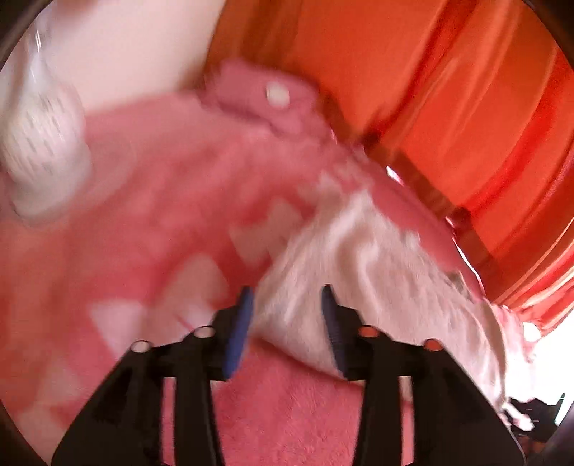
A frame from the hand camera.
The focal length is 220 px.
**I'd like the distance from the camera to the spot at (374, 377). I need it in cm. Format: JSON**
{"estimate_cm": 5.3}

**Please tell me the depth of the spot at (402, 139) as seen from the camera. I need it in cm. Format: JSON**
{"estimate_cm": 39.5}

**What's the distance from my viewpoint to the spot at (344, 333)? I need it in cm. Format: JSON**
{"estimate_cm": 7.9}

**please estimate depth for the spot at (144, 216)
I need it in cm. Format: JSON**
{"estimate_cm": 16.4}

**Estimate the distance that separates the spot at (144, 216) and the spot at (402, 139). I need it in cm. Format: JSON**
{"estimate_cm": 47.4}

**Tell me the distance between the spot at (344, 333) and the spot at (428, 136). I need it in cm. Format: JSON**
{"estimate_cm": 46.3}

